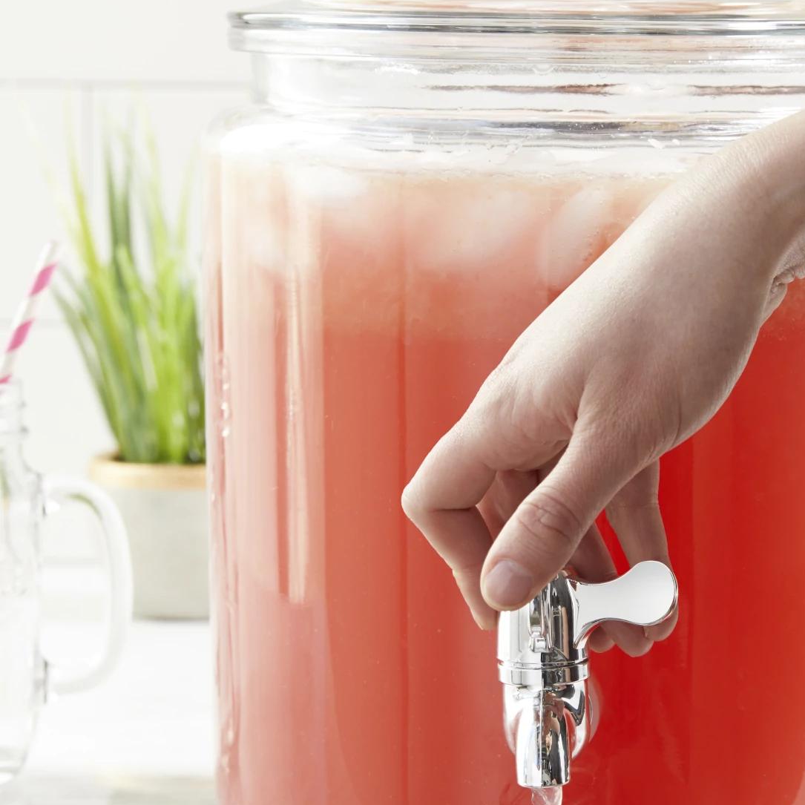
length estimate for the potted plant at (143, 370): 8.4 inches
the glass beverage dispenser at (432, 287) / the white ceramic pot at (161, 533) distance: 13.7 inches
